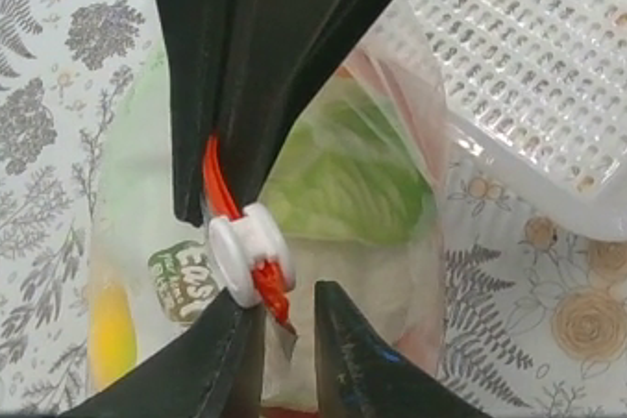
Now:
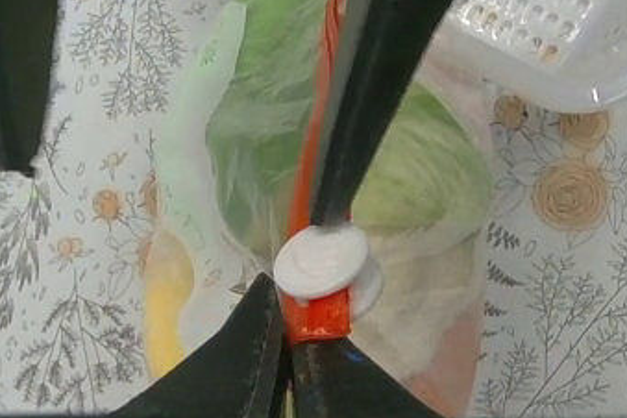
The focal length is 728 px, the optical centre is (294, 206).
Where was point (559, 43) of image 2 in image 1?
[596, 175]
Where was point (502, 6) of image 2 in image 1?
[545, 132]
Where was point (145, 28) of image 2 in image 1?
hidden
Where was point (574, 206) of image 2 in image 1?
[592, 336]
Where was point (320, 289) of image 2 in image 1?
moved
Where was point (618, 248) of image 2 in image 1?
out of view
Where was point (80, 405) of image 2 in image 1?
out of view
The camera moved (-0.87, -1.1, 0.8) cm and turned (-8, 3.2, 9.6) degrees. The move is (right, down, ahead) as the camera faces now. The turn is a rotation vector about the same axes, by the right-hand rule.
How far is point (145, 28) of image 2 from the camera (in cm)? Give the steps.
In image 1: hidden, so can't triangulate
Estimated depth ≈ 47.0 cm
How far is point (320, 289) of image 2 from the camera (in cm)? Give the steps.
In image 1: it moved, so can't triangulate
Estimated depth ≈ 10.8 cm
